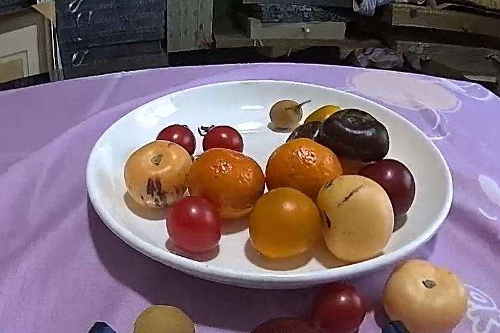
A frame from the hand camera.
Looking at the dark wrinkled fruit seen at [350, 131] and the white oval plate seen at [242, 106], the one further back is the white oval plate.
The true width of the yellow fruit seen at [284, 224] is 0.038 metres.
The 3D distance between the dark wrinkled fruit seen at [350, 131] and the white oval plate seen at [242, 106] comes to 0.154 metres.
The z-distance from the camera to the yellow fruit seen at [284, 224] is 0.197 metres.
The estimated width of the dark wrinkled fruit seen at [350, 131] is 0.043 metres.
